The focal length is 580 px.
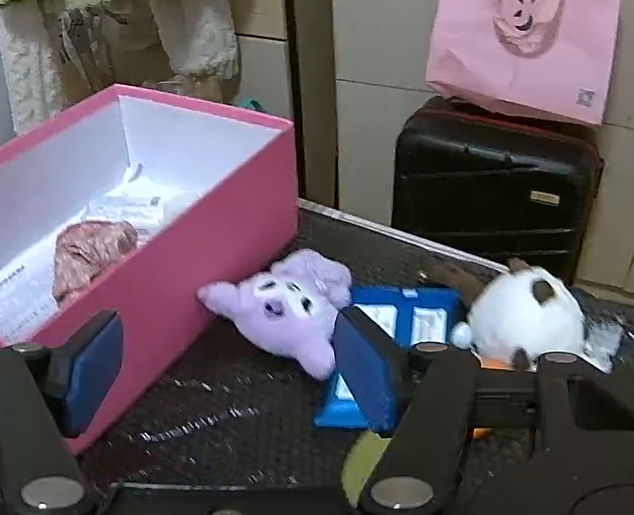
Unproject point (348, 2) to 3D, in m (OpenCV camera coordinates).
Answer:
(0.074, -0.508, 1.116)

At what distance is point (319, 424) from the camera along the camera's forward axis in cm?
36.6

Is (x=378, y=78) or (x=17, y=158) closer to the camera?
(x=17, y=158)

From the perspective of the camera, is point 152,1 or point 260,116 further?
point 152,1

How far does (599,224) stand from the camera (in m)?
1.167

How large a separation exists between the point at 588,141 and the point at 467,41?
0.281 m

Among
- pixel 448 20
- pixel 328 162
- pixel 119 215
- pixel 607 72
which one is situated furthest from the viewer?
pixel 328 162

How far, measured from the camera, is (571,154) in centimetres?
91.1

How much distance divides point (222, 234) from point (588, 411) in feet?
1.163

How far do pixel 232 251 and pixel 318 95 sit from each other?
951 mm

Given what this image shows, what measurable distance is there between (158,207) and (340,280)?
0.194 m

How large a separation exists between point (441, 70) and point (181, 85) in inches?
24.92

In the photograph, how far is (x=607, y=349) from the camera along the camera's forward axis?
412 mm

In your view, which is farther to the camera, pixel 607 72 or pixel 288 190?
pixel 607 72

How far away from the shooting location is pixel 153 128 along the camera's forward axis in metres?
0.550

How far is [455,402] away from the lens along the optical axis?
0.276 ft

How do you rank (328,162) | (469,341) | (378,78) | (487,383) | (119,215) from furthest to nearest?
(328,162), (378,78), (119,215), (469,341), (487,383)

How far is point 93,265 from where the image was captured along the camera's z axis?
43.2 cm

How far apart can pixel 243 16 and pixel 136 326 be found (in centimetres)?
118.7

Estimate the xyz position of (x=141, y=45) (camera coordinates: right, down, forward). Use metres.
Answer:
(-0.471, -0.576, 1.486)

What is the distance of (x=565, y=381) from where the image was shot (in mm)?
87

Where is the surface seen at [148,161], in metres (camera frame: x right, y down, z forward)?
(-0.170, -0.097, 0.579)

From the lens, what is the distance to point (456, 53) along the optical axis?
3.115 feet
